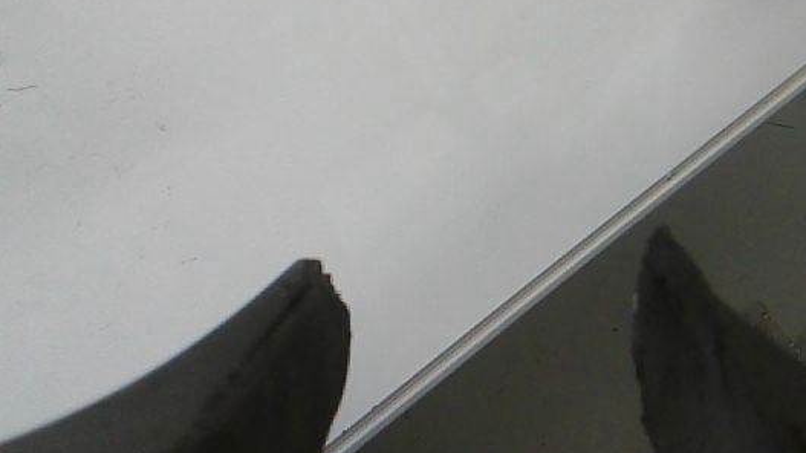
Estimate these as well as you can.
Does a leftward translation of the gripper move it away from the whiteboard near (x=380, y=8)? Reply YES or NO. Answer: NO
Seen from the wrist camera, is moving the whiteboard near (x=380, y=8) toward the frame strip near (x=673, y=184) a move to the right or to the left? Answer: right
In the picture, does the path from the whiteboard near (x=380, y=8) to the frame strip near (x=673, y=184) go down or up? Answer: down
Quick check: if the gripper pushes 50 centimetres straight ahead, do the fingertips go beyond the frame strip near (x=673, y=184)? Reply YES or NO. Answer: YES
